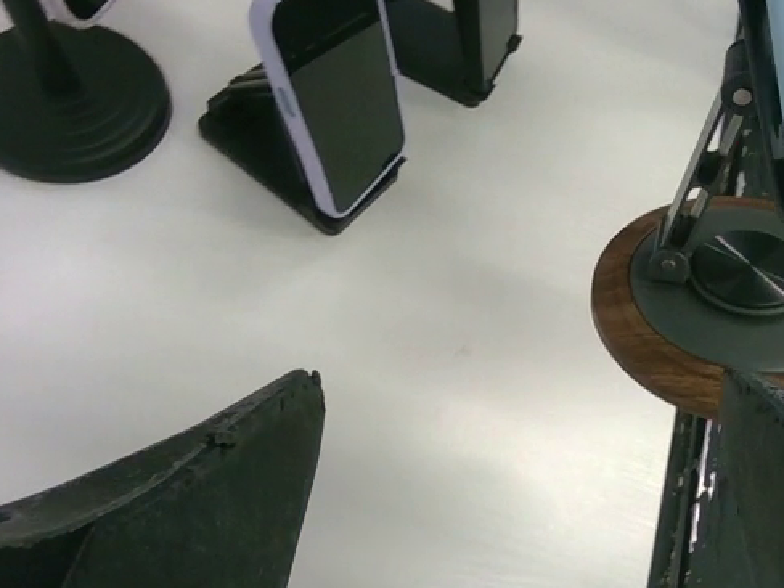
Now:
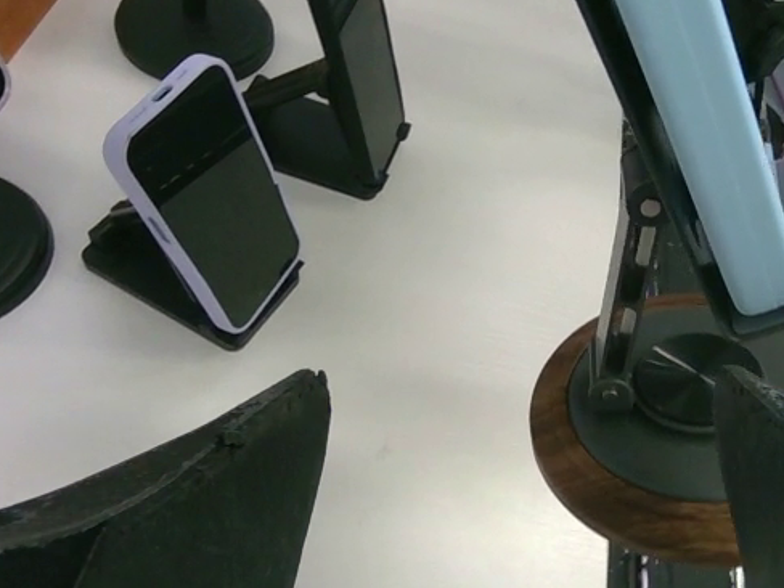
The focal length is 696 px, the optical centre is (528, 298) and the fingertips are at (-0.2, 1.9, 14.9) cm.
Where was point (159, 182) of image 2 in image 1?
[292, 51]
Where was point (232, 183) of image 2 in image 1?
[355, 65]
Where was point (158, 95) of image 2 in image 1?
out of view
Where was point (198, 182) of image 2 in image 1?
[325, 57]
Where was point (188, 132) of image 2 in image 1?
[326, 5]
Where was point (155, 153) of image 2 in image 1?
[294, 22]
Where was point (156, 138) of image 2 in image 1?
[298, 7]
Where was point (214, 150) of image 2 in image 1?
[345, 29]
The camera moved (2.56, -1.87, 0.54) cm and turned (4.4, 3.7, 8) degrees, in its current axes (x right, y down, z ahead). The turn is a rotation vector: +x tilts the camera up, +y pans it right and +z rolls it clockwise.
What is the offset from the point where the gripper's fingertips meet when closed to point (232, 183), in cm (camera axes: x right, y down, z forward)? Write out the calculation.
Match in image 1: (355, 65)
Lens distortion: small
Corrected for the turn = (355, 65) rotated by (-4.4, -3.7, -8) degrees = (284, 148)
Parallax in x = 284 - 232 = 52 px
Pixels from centre = 284 - 528 = -244 px
Depth = (focal length * move right - pixels from centre * move ahead) / parallax = (696 * 2.56 - (-244) * 0.54) / 52 = (1781.76 - (-131.76)) / 52 = 1913.52 / 52 = 36.8 cm
Right of the camera = (x - centre x) * depth / focal length = (232 - 528) * 36.8 / 696 = -15.7 cm
Down from the camera = (y - centre y) * depth / focal length = (183 - 298) * 36.8 / 696 = -6.1 cm
Offset = (right, down, depth) - fingertips = (-15.7, -6.1, 36.8) - (-0.2, 1.9, 14.9) = (-15.5, -8.0, 21.9) cm
Would closing now pinch that exact spot? no
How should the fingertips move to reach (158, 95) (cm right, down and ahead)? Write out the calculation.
Match in image 1: out of view, so can't triangulate
Estimated depth: about 30.3 cm
Right of the camera: about -16.3 cm
Down from the camera: about -8.9 cm
Offset = (right, down, depth) - fingertips = (-16.3, -8.9, 30.3) - (-0.2, 1.9, 14.9) = (-16.1, -10.8, 15.4) cm
Would closing now pinch that exact spot? no
